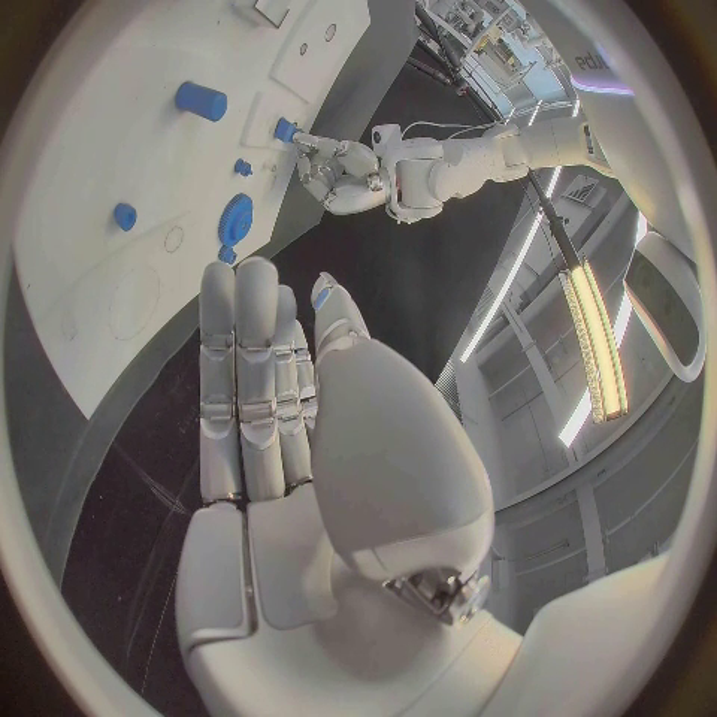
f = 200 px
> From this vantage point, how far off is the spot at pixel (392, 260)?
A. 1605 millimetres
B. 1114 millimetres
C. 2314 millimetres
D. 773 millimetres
B
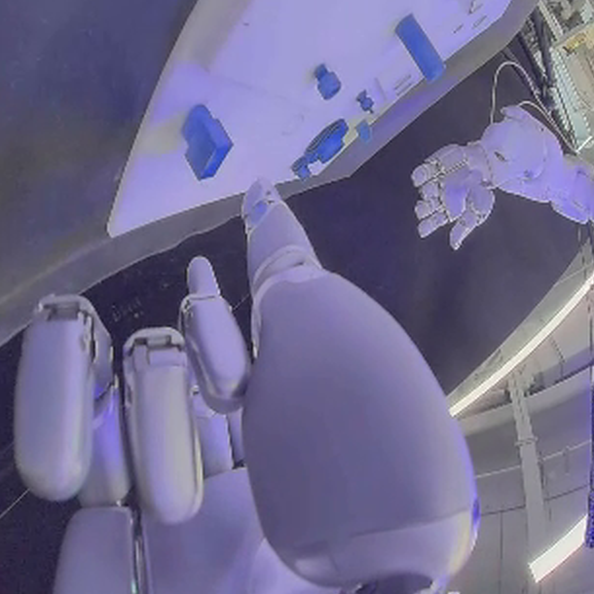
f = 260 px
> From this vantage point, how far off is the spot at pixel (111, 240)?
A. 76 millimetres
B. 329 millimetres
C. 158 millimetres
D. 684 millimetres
C
